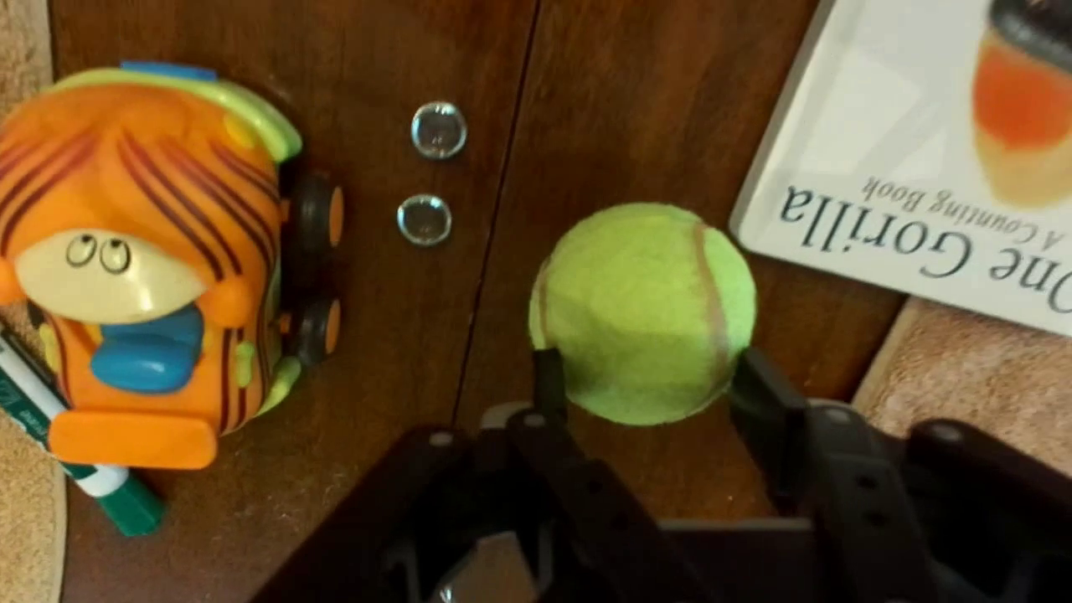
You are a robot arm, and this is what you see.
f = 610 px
Quick one: depth of the orange toy car at (142, 275)? Use a full sentence. Relative to the camera, the orange toy car at (142, 275) sits at a depth of 164 mm.
Could you tell me the width of the green ball at (640, 310)? Use a full sentence. The width across the green ball at (640, 310) works out to 55 mm.
How much is the distance from the green ball at (640, 310) to the orange toy car at (142, 275)? Use a full sentence. Between the green ball at (640, 310) and the orange toy car at (142, 275), the distance is 131 mm.
